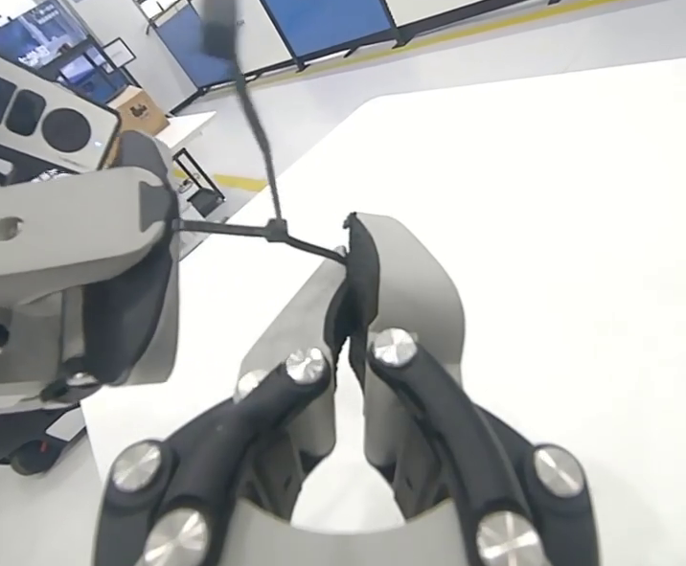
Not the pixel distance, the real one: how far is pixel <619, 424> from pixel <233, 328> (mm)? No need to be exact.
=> 331mm.
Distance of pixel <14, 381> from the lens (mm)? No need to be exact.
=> 124mm.
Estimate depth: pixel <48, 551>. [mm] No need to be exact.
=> 1394mm.
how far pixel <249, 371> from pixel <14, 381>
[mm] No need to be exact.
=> 76mm.
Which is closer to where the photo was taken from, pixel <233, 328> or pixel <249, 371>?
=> Pixel <249, 371>.
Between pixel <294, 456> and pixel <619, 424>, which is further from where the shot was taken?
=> Pixel <619, 424>.
